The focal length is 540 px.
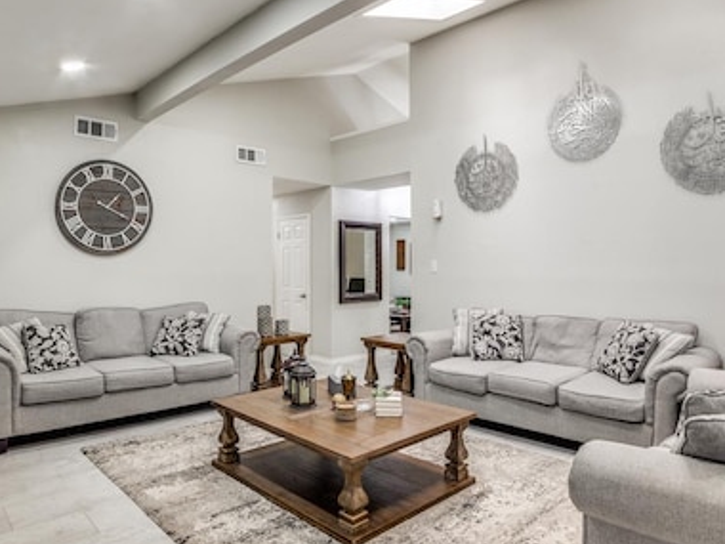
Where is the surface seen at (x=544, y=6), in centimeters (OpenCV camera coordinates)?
(153, -223, 450)

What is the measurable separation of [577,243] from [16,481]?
4.17m

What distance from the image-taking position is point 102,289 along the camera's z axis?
16.0ft

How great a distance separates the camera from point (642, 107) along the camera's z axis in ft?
13.0

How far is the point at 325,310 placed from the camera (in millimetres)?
6907

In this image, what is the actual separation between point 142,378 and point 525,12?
171 inches

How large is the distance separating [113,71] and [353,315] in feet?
13.6

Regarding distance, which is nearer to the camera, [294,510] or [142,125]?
[294,510]

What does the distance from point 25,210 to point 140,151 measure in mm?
1136

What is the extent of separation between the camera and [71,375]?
3811mm

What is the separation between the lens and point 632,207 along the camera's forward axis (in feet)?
13.3

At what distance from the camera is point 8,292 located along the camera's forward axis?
4.41 m

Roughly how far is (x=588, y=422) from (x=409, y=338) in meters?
1.56

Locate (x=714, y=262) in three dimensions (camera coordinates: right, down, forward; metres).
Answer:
(2.38, -0.07, 3.66)

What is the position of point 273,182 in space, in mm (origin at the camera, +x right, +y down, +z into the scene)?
(-1052, -1067, 6380)

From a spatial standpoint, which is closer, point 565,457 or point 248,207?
point 565,457

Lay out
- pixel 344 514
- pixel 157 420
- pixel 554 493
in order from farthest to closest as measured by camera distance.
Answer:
pixel 157 420 > pixel 554 493 > pixel 344 514

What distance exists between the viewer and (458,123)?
16.8 feet

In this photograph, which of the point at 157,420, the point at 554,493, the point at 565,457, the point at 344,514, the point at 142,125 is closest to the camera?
the point at 344,514

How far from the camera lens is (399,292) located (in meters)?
10.9

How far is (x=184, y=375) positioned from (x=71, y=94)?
8.04 feet

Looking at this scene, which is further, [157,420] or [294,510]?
[157,420]

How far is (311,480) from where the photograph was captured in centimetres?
301
